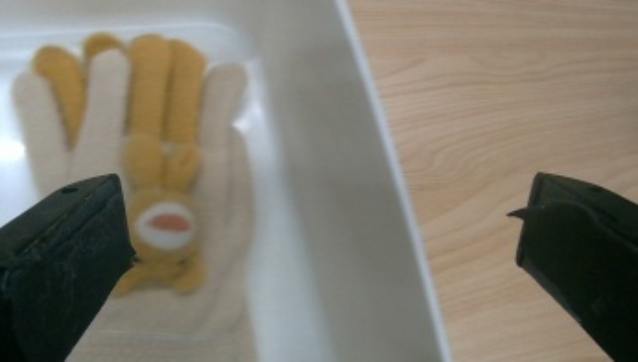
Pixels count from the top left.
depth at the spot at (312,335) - 8 inches
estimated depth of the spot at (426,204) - 11 inches
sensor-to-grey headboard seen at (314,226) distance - Grey headboard not found
